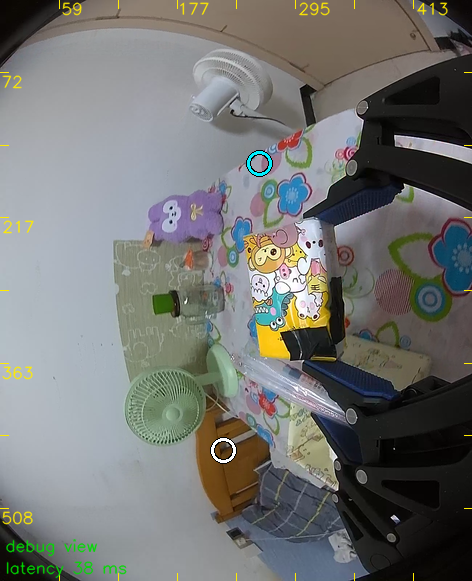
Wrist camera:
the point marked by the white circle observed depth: 79 cm.
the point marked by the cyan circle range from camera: 43 cm.
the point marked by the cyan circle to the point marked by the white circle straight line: 104 cm.
